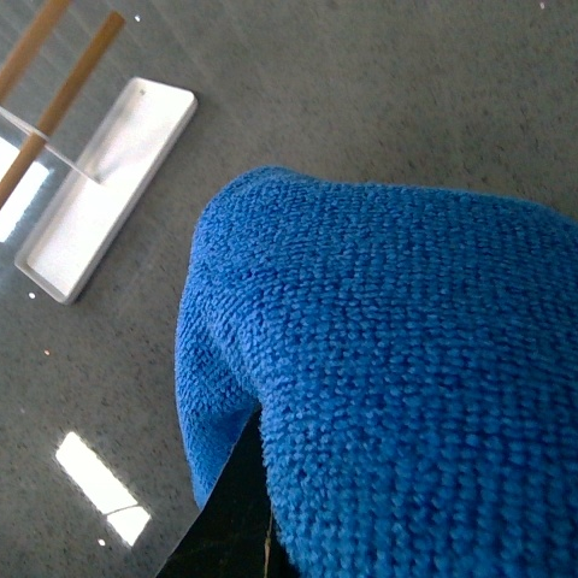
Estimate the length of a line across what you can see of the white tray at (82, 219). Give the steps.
Physical size ≈ 24.4 cm
Edges: (39, 286), (169, 86)
Size in pixels = √((169 − 39)² + (286 − 86)²) = 239 px
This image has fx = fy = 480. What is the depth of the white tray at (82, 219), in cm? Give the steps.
Distance = focal length × physical size / size in pixels = 480 × 24.4 / 239 = 49.0 cm
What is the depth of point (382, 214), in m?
0.075
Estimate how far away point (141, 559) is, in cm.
33.4
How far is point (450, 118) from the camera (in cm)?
34.8
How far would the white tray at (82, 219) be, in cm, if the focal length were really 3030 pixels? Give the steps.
Distance = focal length × physical size / size in pixels = 3030 × 24.4 / 239 = 309.3 cm
